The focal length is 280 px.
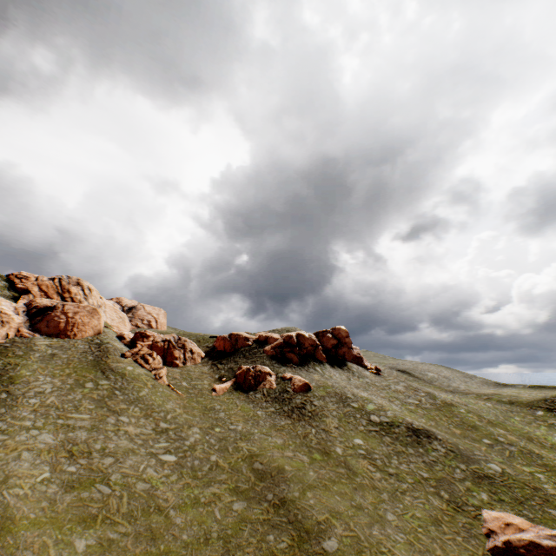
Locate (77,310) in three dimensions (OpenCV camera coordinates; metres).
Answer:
(-32.48, 5.28, 45.09)

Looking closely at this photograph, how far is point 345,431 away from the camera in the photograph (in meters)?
33.7

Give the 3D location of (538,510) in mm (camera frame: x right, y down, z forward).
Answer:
(23647, 21120, 25266)

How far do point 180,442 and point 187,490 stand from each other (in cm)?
604

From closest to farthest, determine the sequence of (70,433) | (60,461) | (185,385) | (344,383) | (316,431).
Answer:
(60,461) → (70,433) → (316,431) → (185,385) → (344,383)

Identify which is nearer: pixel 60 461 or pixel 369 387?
pixel 60 461

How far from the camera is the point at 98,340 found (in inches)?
1706

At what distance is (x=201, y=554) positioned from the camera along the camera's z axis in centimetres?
1758

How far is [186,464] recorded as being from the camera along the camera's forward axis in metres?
25.2

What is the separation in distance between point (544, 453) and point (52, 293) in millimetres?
87453

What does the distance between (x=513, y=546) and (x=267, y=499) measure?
18.7m

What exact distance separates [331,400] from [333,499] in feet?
54.5

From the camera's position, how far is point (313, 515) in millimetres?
21062

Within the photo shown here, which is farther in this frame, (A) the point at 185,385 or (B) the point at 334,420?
(A) the point at 185,385

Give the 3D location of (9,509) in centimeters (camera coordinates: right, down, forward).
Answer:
(-1581, 1361, 1634)

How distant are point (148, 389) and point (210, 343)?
26.2 metres

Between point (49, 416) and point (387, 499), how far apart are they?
31.2m

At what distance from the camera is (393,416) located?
124 ft

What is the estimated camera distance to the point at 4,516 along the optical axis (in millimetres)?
15906

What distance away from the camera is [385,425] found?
35.9 metres

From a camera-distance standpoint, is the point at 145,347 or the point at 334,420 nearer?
the point at 334,420

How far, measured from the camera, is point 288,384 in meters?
41.9

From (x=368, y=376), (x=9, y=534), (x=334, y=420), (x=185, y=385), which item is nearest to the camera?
(x=9, y=534)
